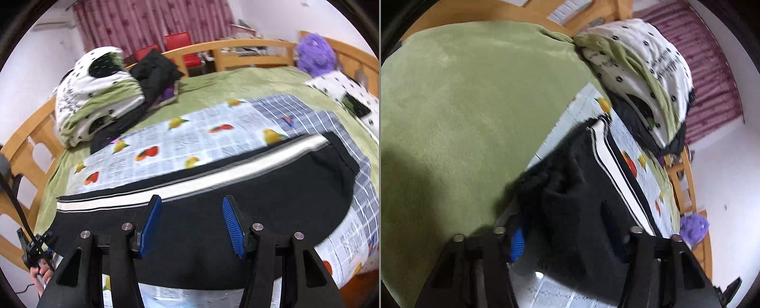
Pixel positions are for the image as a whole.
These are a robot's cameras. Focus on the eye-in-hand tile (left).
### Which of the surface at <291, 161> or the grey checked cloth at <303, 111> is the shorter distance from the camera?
surface at <291, 161>

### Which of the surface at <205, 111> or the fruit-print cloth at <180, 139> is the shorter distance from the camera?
fruit-print cloth at <180, 139>

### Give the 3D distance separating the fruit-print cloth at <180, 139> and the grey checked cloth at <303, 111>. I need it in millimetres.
477

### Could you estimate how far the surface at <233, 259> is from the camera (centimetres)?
18.3

